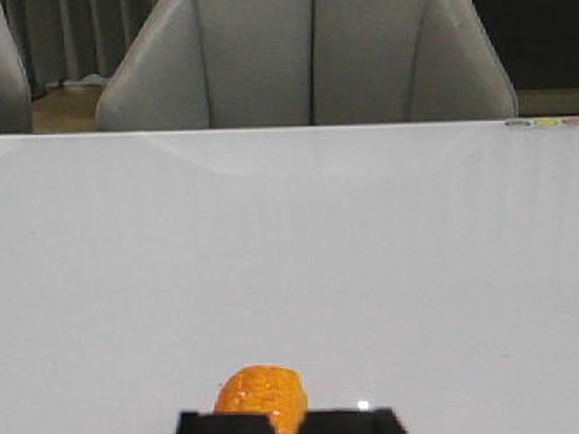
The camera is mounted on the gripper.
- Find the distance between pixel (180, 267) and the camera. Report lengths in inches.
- Maybe 23.5 in.
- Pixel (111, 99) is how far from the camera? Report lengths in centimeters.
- Depth: 98.1 cm.
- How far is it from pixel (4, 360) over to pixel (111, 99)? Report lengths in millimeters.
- roughly 540 mm
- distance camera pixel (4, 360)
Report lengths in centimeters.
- About 48.8 cm.
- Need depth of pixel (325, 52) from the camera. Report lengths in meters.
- Looks like 1.054 m.
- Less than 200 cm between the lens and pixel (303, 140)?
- Yes
